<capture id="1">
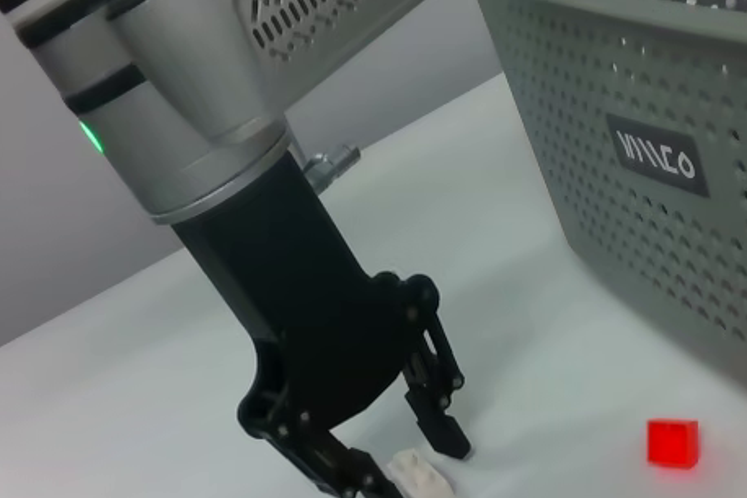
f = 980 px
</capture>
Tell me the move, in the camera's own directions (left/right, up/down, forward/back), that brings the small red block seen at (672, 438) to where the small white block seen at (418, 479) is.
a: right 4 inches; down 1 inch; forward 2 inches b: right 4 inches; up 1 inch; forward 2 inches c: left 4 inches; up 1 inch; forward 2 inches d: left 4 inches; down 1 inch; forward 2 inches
d
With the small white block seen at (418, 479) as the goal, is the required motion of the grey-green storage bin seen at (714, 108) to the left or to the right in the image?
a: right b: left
b
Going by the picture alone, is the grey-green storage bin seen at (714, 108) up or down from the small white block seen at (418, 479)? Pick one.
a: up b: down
a
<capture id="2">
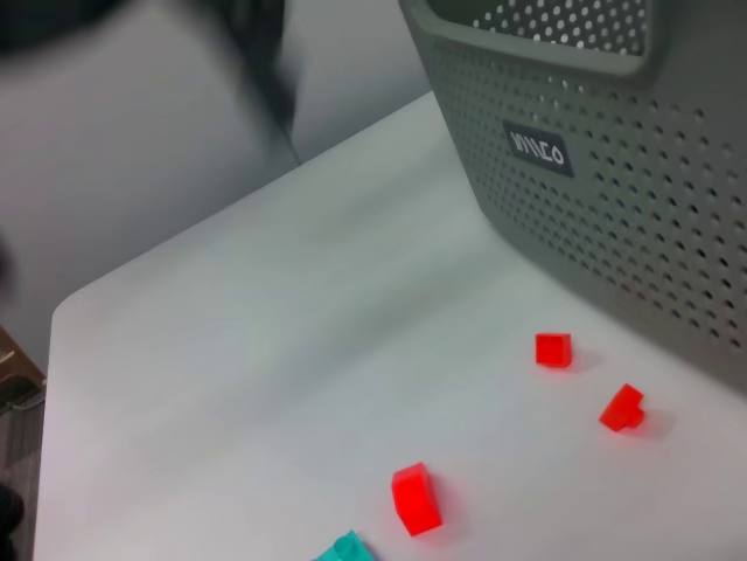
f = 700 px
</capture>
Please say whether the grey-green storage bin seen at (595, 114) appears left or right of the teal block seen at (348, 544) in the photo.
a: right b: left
a
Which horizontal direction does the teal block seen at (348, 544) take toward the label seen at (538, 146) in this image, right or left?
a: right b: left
a
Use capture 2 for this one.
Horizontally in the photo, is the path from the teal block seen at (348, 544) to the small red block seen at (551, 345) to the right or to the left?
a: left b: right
b
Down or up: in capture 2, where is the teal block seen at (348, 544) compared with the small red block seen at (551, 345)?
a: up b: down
b
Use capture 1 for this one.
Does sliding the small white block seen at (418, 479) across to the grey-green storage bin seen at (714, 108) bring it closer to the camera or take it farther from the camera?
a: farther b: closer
b
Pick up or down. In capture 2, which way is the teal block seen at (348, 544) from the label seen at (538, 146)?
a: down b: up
a
